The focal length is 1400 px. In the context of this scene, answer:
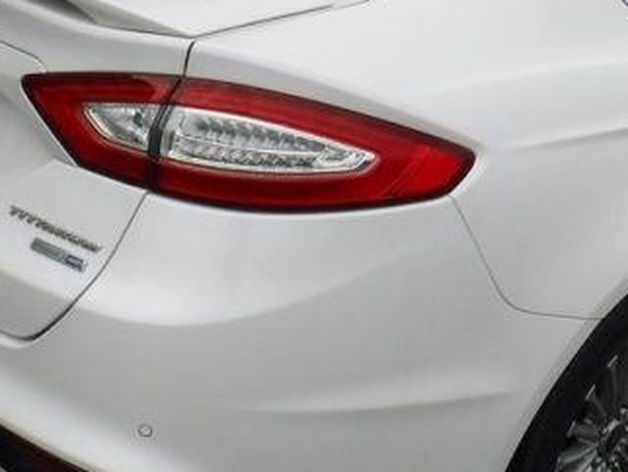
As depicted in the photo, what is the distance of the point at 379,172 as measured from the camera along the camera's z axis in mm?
2103

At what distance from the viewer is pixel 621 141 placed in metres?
2.48

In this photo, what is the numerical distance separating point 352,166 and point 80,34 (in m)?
0.46

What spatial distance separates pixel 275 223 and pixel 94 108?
33 cm

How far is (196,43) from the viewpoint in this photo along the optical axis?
2067 millimetres

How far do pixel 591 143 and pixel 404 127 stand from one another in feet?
1.48

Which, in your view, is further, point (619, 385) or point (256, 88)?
point (619, 385)

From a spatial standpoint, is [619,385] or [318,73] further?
[619,385]

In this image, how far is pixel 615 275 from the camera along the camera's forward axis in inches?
96.9

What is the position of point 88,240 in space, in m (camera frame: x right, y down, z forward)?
(-0.34, 0.01, 2.14)

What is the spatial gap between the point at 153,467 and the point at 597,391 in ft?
3.19

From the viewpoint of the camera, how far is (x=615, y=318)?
2.55m

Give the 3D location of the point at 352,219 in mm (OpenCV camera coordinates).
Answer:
(57, -25, 2090)

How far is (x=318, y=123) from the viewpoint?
2086mm

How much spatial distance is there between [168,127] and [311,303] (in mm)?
333

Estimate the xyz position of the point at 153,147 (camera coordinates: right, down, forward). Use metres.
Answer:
(-0.24, -0.13, 2.07)

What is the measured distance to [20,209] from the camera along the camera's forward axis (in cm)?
223

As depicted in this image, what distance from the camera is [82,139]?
84.0 inches

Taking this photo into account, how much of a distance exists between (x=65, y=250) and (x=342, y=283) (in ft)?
1.40

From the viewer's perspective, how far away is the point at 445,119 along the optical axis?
2.16 m
